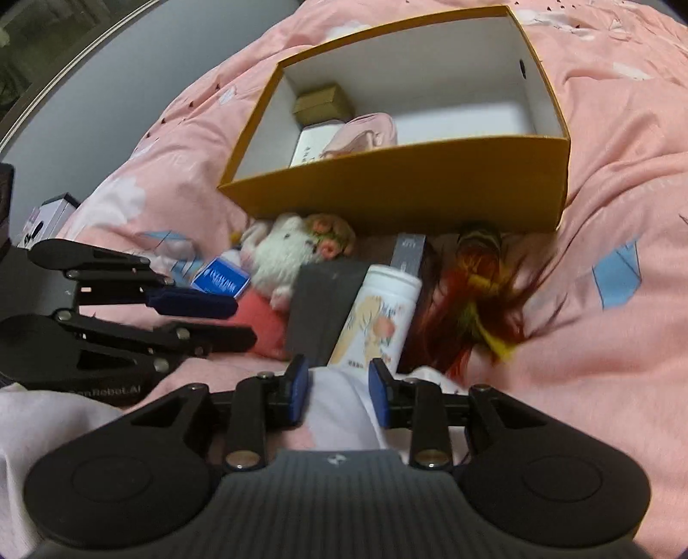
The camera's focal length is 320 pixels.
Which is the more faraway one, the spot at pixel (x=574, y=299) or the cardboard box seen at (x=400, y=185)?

The cardboard box seen at (x=400, y=185).

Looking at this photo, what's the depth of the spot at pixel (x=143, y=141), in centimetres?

55.5 cm.

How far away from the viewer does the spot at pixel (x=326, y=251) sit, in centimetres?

26.4 cm.

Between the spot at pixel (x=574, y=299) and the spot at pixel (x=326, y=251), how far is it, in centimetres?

19.1 cm.

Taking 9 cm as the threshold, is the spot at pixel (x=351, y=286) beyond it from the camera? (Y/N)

Y.

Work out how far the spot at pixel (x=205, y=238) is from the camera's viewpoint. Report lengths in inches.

13.5 in.

